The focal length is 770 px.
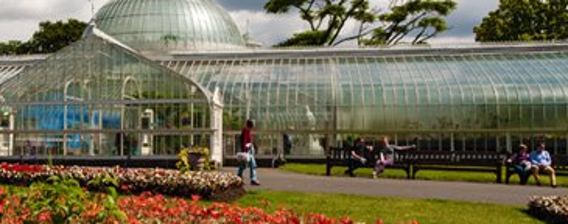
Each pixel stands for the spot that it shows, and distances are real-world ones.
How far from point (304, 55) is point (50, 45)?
35326 mm

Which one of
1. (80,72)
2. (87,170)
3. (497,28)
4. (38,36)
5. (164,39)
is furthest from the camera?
(38,36)

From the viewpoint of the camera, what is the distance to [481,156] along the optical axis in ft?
92.3

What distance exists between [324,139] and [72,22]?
40.3 meters

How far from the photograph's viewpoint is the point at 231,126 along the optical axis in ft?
118

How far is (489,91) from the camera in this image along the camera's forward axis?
38.4 metres

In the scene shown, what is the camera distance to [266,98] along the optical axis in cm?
3849

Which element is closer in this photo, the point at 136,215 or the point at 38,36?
the point at 136,215

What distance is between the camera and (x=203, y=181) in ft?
53.6

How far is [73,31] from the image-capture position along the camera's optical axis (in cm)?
7016

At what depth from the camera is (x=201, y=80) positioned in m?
40.8

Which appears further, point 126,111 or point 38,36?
point 38,36

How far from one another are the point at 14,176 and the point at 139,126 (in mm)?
11143

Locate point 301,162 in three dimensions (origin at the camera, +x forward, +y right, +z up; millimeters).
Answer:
(35781, 722, -2307)

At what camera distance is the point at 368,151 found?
2841 cm

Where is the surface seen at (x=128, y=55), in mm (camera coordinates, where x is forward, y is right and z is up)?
(29635, -6069, 2222)

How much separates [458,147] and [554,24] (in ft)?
73.0

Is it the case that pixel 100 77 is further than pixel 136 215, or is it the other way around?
pixel 100 77

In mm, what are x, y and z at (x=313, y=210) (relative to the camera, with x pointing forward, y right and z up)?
(14493, 518, -1822)

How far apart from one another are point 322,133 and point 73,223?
98.1 ft

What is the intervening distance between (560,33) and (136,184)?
4505 centimetres

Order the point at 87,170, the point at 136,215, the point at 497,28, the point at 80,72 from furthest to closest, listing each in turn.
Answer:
the point at 497,28
the point at 80,72
the point at 87,170
the point at 136,215

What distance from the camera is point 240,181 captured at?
1755 cm
